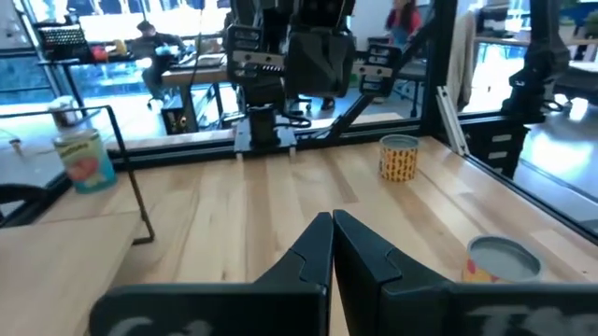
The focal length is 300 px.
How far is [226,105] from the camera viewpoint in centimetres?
293.2

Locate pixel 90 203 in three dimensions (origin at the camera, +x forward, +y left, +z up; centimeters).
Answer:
(48.5, 34.2, -5.3)

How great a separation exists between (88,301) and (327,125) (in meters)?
0.549

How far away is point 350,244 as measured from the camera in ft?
0.259

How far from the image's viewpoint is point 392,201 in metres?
0.446

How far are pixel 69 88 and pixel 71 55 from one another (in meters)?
0.533

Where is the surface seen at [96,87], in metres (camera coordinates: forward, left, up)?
(3.628, 2.485, 1.015)

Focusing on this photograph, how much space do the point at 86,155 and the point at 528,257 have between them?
2.038 feet

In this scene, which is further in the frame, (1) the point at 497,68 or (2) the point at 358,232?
(1) the point at 497,68

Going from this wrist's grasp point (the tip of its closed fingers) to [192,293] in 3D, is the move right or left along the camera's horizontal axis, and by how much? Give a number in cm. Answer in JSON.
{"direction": "left", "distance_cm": 2.3}

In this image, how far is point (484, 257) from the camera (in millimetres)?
303

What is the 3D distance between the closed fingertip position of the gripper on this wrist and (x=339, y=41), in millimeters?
233

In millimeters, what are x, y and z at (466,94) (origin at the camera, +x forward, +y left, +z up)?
(1888, -1034, 480)

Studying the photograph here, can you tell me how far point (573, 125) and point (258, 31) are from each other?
354.9 centimetres

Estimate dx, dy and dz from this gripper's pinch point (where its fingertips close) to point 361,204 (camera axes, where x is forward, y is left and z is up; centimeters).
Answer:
(33.1, -7.6, -3.0)

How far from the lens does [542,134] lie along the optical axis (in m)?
2.606

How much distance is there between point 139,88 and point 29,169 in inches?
62.51

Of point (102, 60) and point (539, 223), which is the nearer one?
point (539, 223)

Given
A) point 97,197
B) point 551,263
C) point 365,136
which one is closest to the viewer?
point 551,263

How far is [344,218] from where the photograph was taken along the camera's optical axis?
9.8 centimetres

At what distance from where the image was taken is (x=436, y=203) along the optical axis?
0.435m

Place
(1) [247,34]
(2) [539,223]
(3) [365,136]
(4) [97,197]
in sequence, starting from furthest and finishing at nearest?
(3) [365,136] → (4) [97,197] → (2) [539,223] → (1) [247,34]

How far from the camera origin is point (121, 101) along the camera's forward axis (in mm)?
3841

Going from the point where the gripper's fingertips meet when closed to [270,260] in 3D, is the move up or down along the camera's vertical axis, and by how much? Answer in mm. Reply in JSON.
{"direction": "down", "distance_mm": 85}

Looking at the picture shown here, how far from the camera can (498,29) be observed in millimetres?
2927

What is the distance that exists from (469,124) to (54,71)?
4.424 m
